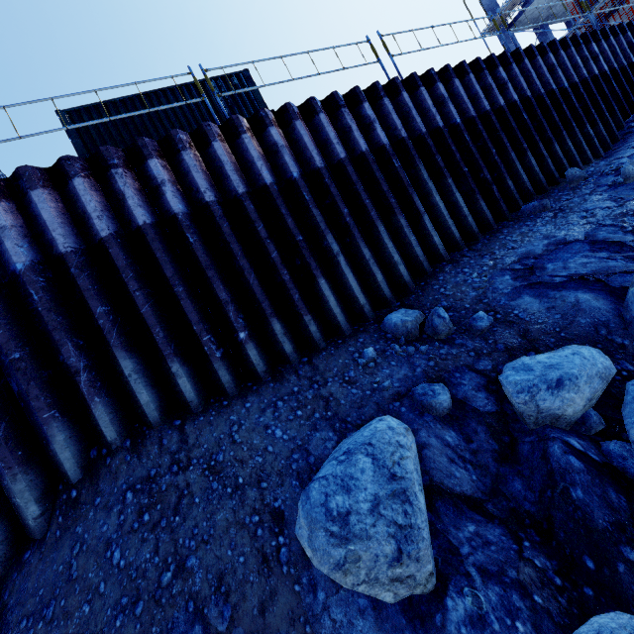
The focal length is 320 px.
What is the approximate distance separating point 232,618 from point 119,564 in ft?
4.42

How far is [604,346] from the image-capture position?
3.40 metres

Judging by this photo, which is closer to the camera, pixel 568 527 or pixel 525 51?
pixel 568 527

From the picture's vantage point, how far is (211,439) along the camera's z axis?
390 centimetres

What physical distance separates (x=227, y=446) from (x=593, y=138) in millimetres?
10957

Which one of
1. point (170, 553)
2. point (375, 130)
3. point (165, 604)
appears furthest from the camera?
point (375, 130)

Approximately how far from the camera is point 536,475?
8.92 ft

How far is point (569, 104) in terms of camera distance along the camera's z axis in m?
8.05

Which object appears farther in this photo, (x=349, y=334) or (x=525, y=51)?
(x=525, y=51)

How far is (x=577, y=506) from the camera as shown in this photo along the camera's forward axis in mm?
2404

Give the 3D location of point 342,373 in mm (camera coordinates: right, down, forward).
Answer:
(349, 788, 4383)

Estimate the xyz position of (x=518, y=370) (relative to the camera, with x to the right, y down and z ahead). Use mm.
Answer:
(1930, 517, 3035)

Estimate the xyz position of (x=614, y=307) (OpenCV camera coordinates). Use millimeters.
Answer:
(3355, -106, 3572)

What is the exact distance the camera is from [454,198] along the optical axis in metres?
6.34

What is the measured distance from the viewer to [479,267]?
537cm

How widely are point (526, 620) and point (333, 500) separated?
1469 millimetres

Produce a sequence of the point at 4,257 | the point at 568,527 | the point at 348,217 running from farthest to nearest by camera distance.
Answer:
the point at 348,217 > the point at 4,257 > the point at 568,527

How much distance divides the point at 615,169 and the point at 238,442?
329 inches

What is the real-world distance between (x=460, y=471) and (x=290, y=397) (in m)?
2.13

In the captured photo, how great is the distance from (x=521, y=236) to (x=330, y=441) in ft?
16.8

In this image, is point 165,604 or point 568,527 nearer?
point 568,527

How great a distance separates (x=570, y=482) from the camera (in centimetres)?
247

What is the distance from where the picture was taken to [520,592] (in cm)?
222
